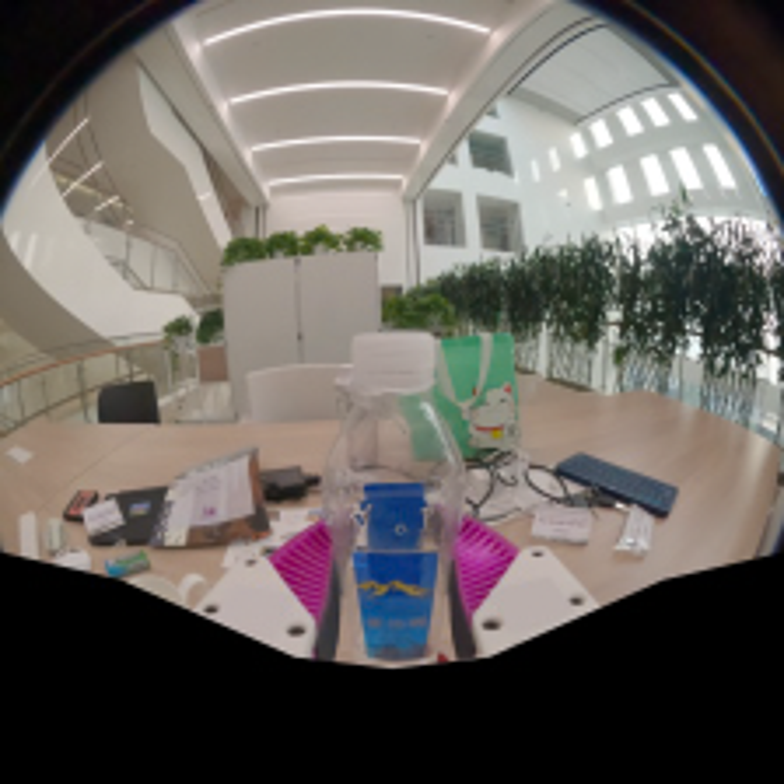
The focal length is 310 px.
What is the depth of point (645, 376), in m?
1.964
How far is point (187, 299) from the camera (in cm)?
469.3
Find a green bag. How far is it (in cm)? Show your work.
Position in the image: (474, 390)
Edge pixels: (476, 337), (476, 453)
Span in the image = 453 - 337 = 116 px
Physical span ≈ 23.9 cm
Depth = focal length · physical span / span in the image = 310 · 23.9 / 116 = 63.9 cm
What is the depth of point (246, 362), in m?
2.710
